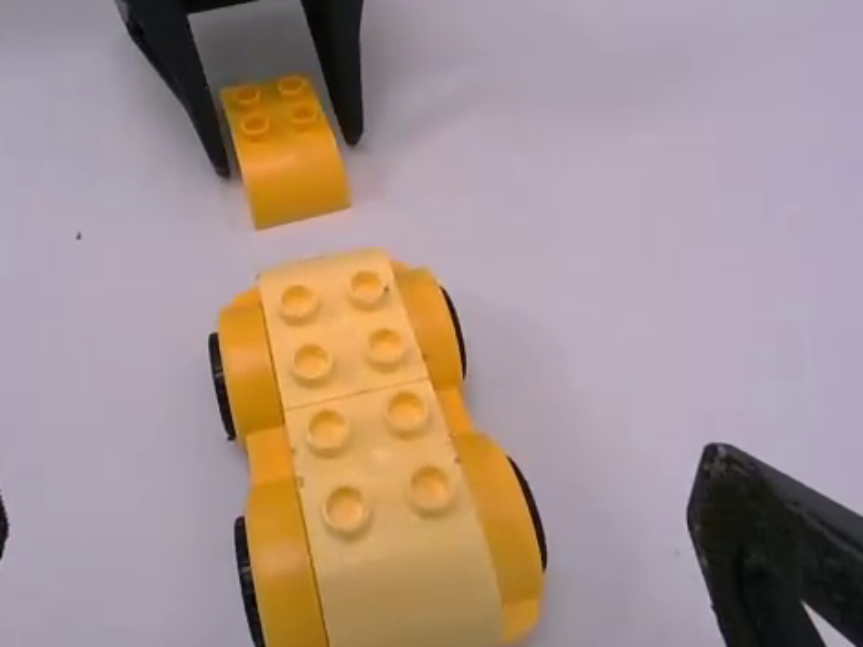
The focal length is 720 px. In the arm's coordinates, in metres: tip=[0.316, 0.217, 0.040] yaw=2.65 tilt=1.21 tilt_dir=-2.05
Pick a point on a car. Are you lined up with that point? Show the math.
Car: pixel (364, 419)
Spot straight below the gripper: (352, 591)
Gap right in the picture ≈ 0.004 m
Gap up in the picture ≈ 0.031 m
Picture right, in the arm's axes = (cos(yaw), sin(yaw)) = (cos(2.65), sin(2.65)) = (-0.882, 0.472)
Picture up, in the arm's axes = (-sin(yaw), cos(yaw)) = (-0.472, -0.882)
Move = gap right * picture right + gap up * picture up = 0.004 * (-0.882, 0.472) + 0.031 * (-0.472, -0.882) = (-0.018, -0.025) m
Goal = tip + move = (0.316, 0.217) + (-0.018, -0.025) = (0.298, 0.192) m
Distance to move = sqrt((-0.018)^2 + (-0.025)^2) = 0.031 m
Lined up (within 0.02 m)? 0.031 >= 0.02, so no
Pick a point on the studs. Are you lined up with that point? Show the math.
Studs: pixel (346, 509)
Spot straight below the gripper: (352, 591)
Gap right in the picture ≈ 0.000 m
Gap up in the picture ≈ 0.013 m
Picture right, in the arm's axes = (cos(yaw), sin(yaw)) = (cos(2.65), sin(2.65)) = (-0.882, 0.472)
Picture up, in the arm's axes = (-sin(yaw), cos(yaw)) = (-0.472, -0.882)
Move = gap right * picture right + gap up * picture up = 0.000 * (-0.882, 0.472) + 0.013 * (-0.472, -0.882) = (-0.006, -0.011) m
Goal = tip + move = (0.316, 0.217) + (-0.006, -0.011) = (0.310, 0.206) m
Distance to move = sqrt((-0.006)^2 + (-0.011)^2) = 0.013 m
Lined up (within 0.02 m)? 0.013 < 0.02, so yes
